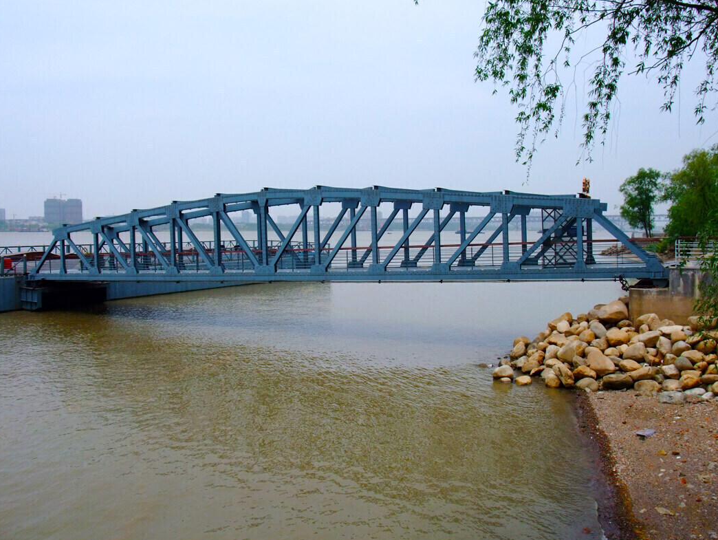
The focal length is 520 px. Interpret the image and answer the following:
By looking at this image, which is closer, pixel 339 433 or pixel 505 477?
pixel 505 477

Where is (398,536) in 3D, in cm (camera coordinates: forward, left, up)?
(805, -60, -409)

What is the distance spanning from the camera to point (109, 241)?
94.7 ft

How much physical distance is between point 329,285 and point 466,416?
36197 mm

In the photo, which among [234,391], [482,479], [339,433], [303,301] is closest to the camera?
[482,479]

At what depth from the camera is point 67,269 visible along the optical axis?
35123mm

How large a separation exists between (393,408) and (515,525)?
559cm

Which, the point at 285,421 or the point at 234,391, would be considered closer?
the point at 285,421

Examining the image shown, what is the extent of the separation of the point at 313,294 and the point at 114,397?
26.2 m

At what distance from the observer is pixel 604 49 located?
27.9 feet

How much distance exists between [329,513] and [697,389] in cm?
917

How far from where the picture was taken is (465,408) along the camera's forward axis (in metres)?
13.2

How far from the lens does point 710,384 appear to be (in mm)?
12377

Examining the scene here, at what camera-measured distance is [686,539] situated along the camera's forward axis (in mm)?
7218

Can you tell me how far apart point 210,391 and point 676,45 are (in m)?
13.7

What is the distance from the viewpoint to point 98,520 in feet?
28.3

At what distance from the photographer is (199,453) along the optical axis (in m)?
11.0

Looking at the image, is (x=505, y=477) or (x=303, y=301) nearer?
(x=505, y=477)

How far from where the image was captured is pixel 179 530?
8.26 m

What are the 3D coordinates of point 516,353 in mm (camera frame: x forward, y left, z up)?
(17408, -5224, -2756)

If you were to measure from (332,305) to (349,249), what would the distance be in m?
7.94

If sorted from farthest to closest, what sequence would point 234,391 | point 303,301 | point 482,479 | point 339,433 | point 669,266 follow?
point 303,301 → point 669,266 → point 234,391 → point 339,433 → point 482,479

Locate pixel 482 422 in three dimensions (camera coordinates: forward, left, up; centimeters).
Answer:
(1237, -290, -358)
